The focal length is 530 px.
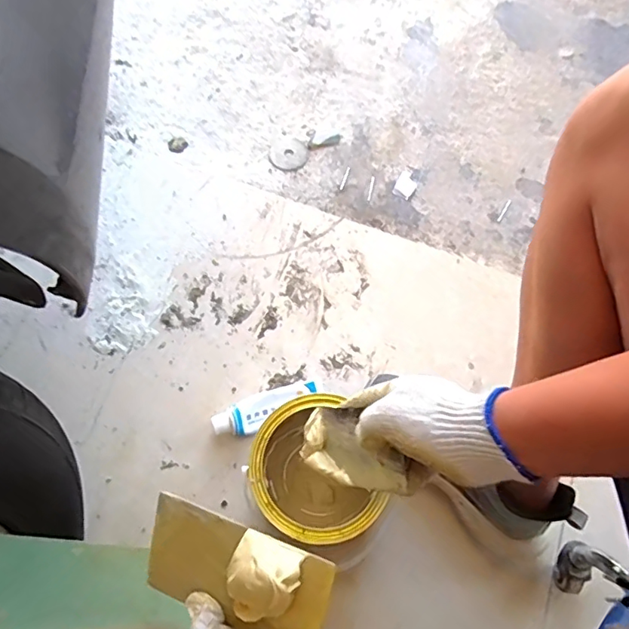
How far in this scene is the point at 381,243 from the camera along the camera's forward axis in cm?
83.5

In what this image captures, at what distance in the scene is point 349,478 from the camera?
1.650ft

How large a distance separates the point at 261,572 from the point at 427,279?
0.537 m

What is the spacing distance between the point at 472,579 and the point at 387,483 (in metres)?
0.302

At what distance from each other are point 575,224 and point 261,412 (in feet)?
1.527

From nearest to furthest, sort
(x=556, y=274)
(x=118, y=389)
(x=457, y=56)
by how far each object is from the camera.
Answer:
(x=556, y=274) < (x=118, y=389) < (x=457, y=56)

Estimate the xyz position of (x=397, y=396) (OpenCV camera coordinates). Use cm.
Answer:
(6.7, 6.6, 42.3)

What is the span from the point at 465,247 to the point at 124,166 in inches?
22.93

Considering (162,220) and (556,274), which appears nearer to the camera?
(556,274)

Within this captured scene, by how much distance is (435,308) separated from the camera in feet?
2.626

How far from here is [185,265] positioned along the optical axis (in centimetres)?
81.8

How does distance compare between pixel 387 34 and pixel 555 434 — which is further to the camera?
pixel 387 34

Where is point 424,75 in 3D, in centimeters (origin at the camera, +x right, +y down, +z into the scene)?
(20.2, -43.6, 96.2)

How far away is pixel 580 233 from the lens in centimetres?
39.0

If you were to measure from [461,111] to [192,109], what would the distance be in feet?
1.574

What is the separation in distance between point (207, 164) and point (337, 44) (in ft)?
1.144

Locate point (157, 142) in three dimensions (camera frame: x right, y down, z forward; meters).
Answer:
(-0.273, -0.298, 0.916)

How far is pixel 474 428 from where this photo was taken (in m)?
0.384

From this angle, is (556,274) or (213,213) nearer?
(556,274)

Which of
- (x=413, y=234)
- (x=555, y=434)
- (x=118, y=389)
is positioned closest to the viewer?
(x=555, y=434)

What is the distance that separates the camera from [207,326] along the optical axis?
78.2 cm

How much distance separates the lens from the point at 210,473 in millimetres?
709

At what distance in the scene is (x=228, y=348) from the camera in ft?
2.531
